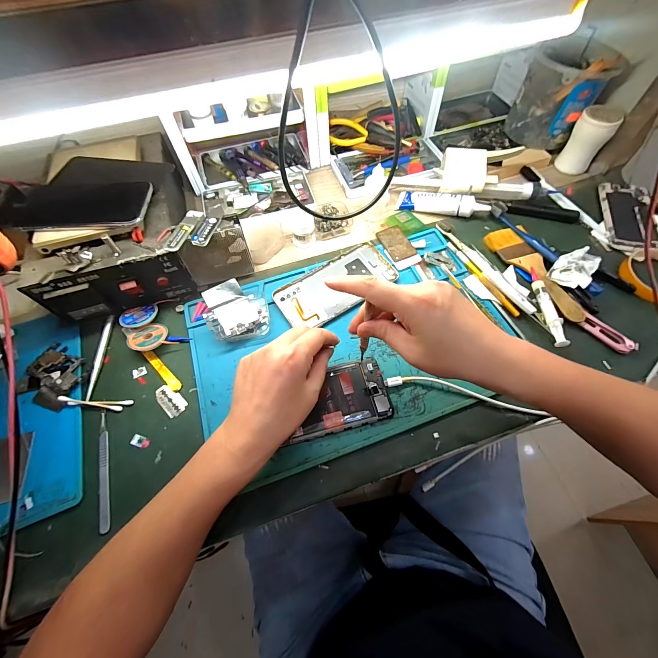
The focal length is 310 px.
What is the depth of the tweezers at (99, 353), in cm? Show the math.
Edges: (112, 315), (87, 400)
Real span parallel to the image plane ≈ 10.8 cm
Span in the image = √((112 − 87)² + (400 − 315)²) = 89 px
Distance from the camera = focal length × real span / span in the image = 310 × 10.8 / 89 = 37.6 cm
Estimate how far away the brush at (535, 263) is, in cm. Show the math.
Edges: (491, 232), (585, 316)
Real span parallel to the image plane ≈ 17.1 cm
Span in the image = √((585 − 491)² + (316 − 232)²) = 126 px
Distance from the camera = focal length × real span / span in the image = 310 × 17.1 / 126 = 42.1 cm
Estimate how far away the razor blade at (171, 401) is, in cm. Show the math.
Edges: (159, 387), (181, 413)
Real span parallel to the image plane ≈ 3.9 cm
Span in the image = √((181 − 159)² + (413 − 387)²) = 34 px
Distance from the camera = focal length × real span / span in the image = 310 × 3.9 / 34 = 35.6 cm
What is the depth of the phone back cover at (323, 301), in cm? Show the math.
Edges: (284, 316), (387, 261)
Real span parallel to the image plane ≈ 15.8 cm
Span in the image = √((387 − 284)² + (316 − 261)²) = 117 px
Distance from the camera = focal length × real span / span in the image = 310 × 15.8 / 117 = 41.9 cm
